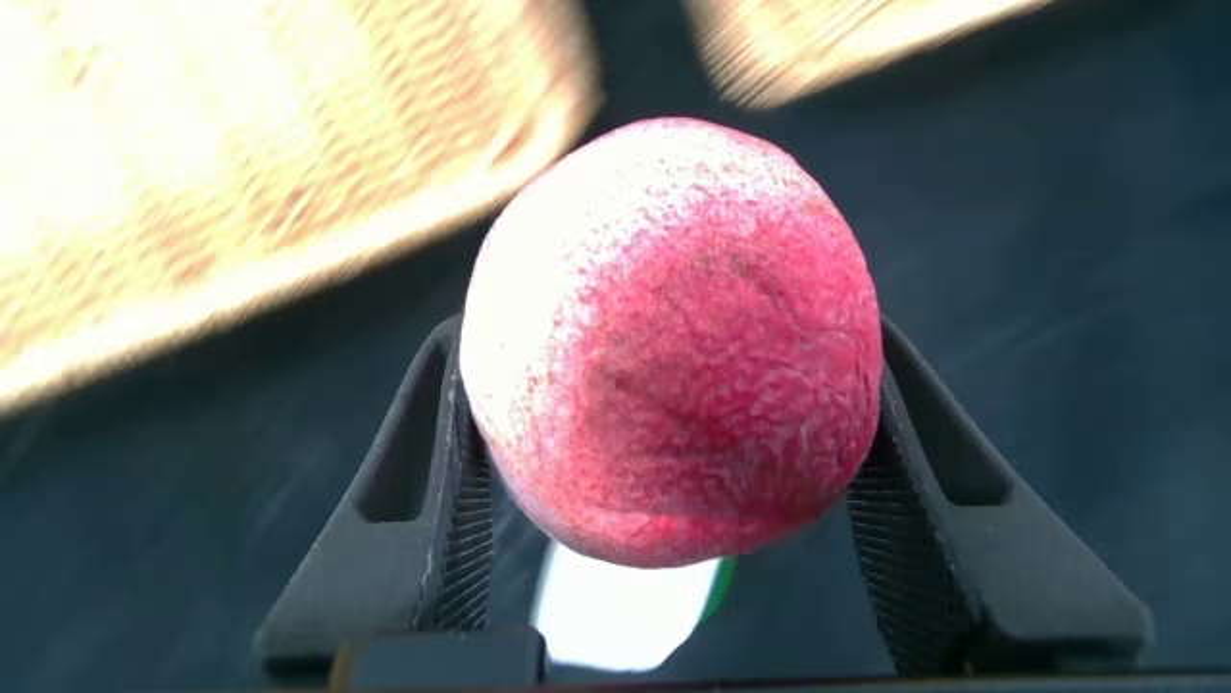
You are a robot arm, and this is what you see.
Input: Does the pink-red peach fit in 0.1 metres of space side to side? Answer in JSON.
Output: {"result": true}
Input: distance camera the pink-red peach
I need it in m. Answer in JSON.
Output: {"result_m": 0.081}
